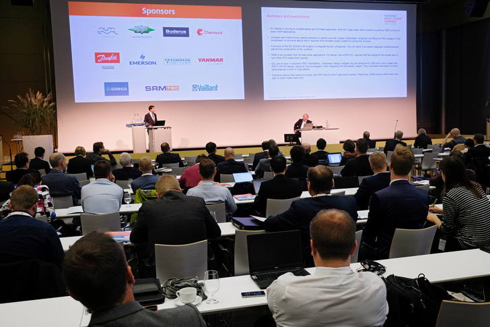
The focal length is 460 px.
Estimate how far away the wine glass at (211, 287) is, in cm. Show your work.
Edge pixels: (210, 270), (212, 304)
Real span: about 18.2 cm
Span in the image = sqrt((212 - 210)^2 + (304 - 270)^2) = 34 px
Distance from the camera = focal length * real span / span in the image = 460 * 18.2 / 34 = 246.2 cm
